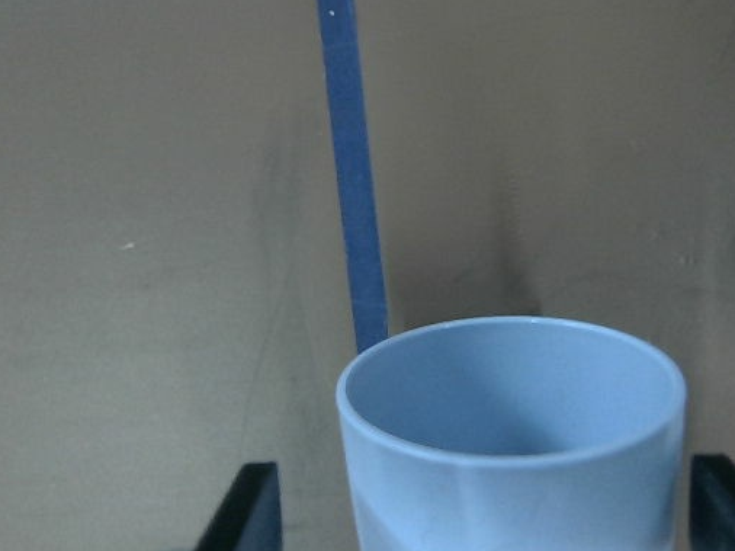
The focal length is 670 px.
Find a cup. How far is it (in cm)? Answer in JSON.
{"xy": [512, 442], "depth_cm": 18.3}
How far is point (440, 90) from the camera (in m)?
0.189
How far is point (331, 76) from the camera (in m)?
0.188
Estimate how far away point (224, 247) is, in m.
0.193
